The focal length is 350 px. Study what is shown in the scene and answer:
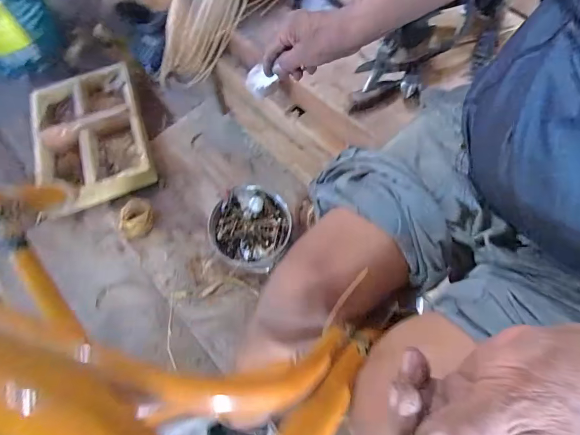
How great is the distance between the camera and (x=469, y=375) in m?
0.23

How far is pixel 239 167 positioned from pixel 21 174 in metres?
0.54

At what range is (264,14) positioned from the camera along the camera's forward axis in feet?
2.02

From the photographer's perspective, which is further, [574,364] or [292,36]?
[292,36]

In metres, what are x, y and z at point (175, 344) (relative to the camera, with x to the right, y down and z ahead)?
(-0.234, 0.260, 0.720)

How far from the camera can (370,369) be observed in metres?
0.31

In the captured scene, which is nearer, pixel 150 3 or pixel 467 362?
pixel 467 362

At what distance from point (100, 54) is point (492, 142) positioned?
1.13 meters

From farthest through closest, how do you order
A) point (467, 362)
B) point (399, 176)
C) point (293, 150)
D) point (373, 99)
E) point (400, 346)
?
point (293, 150) → point (373, 99) → point (399, 176) → point (400, 346) → point (467, 362)

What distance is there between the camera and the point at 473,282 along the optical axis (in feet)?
1.12

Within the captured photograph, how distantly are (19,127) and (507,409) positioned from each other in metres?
1.28

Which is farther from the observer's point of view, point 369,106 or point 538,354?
point 369,106

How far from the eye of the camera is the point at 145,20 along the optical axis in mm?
953

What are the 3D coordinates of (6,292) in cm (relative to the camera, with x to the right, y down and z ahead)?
(-32.3, 8.5, 40.0)

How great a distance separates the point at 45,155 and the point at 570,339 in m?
0.96

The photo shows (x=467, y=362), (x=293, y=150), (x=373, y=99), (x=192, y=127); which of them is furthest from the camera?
(x=192, y=127)

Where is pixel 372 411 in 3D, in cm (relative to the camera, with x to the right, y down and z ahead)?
(6.7, 15.8, 28.5)

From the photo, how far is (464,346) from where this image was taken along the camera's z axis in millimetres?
280

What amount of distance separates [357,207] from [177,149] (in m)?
0.63

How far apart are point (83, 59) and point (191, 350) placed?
0.90m

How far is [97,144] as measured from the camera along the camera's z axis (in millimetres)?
872

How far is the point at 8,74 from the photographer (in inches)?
37.57

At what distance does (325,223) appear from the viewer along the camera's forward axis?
1.312 feet
